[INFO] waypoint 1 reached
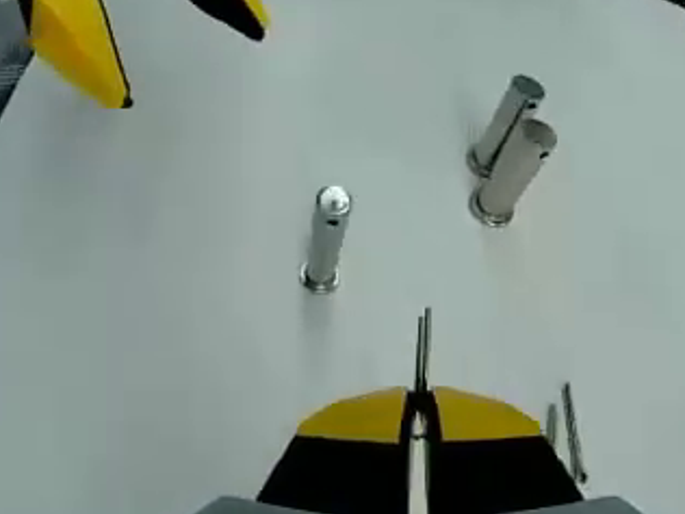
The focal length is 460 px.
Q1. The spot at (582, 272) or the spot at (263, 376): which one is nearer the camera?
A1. the spot at (263, 376)

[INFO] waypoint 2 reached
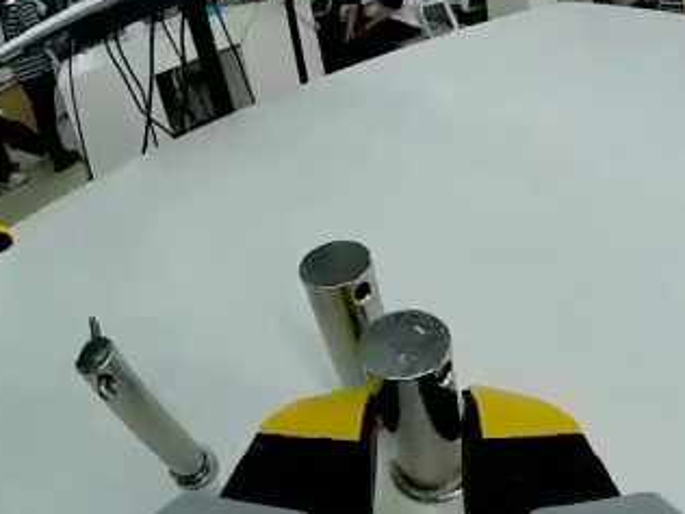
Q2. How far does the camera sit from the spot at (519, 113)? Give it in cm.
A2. 33.3 centimeters

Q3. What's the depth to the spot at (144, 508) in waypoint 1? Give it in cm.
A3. 15.5 centimeters

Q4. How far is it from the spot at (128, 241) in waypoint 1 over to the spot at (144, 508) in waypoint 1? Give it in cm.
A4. 12.5 centimeters

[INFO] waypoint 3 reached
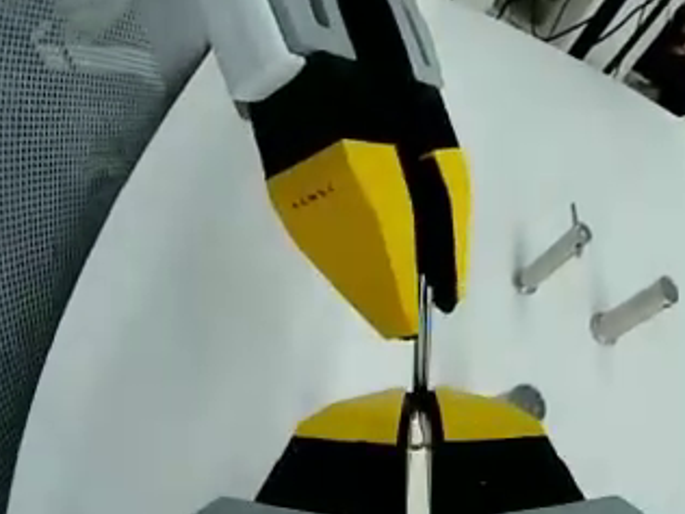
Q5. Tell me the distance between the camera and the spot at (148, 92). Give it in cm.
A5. 27.7 centimeters

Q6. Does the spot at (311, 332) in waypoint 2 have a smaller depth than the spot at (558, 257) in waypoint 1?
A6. yes

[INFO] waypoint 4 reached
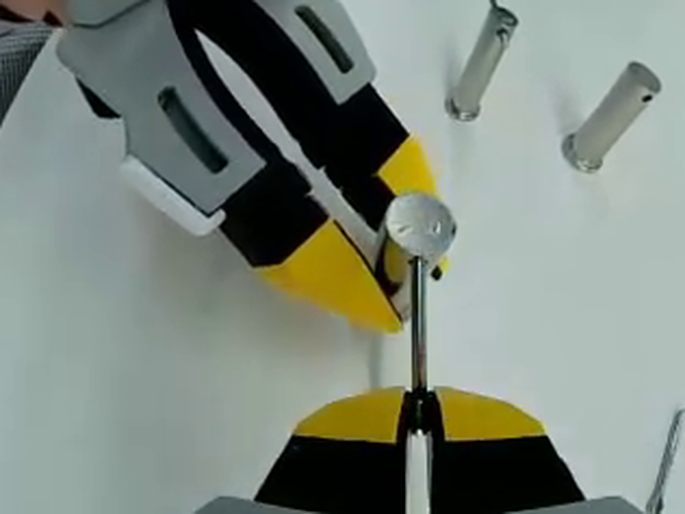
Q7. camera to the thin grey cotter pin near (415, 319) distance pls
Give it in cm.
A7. 12.5 centimeters

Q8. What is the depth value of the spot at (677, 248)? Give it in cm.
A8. 20.6 centimeters

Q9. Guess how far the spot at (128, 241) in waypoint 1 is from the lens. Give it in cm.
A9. 21.0 centimeters

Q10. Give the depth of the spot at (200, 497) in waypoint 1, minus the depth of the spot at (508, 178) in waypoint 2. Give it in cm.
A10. -9.8 centimeters

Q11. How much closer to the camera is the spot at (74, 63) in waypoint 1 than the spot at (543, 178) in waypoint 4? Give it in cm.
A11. 10.1 centimeters

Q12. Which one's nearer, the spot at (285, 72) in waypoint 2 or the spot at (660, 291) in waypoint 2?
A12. the spot at (660, 291) in waypoint 2

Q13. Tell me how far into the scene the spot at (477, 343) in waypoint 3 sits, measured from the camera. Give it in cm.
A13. 25.3 centimeters

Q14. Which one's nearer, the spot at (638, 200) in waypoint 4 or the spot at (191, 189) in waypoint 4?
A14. the spot at (191, 189) in waypoint 4

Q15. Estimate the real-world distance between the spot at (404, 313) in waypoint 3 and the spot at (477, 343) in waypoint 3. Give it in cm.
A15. 16.3 centimeters

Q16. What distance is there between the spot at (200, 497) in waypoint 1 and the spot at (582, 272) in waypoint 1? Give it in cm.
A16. 22.8 centimeters

